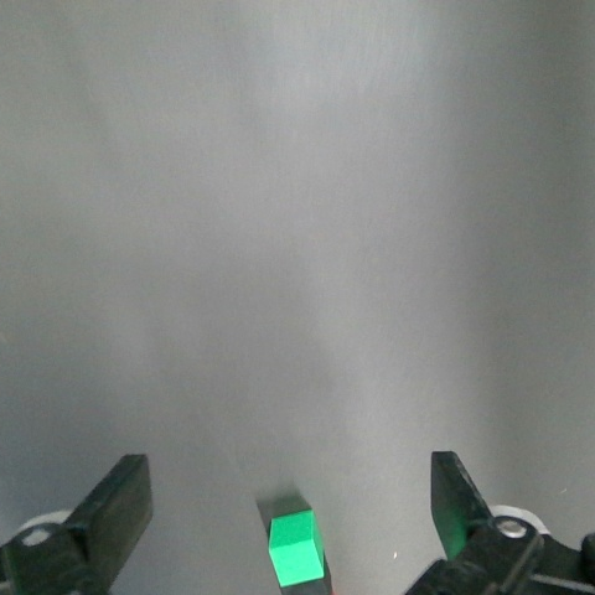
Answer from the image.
In gripper-forward terms, how far away is the green block from the tips?
Roughly 7.4 inches.
Gripper vs the green block in the camera picture: move up or move down to point straight at it?
Down.
